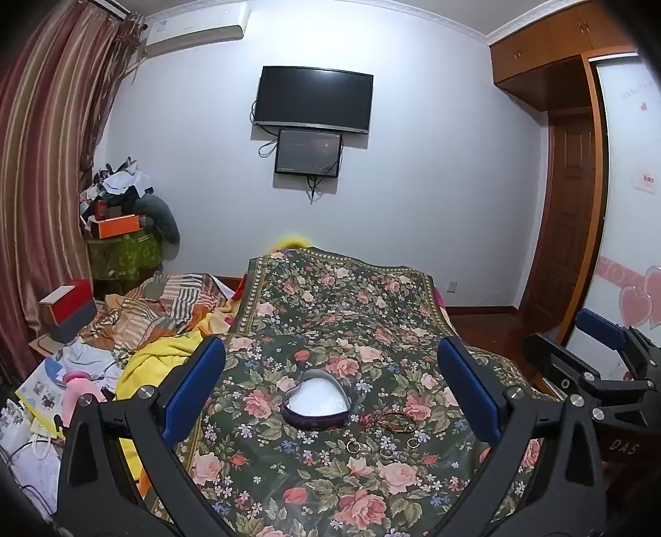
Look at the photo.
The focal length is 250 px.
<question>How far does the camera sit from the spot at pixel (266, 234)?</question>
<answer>Maybe 1666 mm.</answer>
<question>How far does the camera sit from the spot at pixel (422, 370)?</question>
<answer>Maybe 439 mm.</answer>
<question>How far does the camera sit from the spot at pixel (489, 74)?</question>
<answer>Maybe 1364 mm.</answer>
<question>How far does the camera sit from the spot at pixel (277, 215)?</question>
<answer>Maybe 1632 mm.</answer>
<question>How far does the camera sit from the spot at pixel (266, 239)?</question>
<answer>Maybe 1678 mm.</answer>
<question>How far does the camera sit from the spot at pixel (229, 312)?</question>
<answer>Maybe 756 mm.</answer>
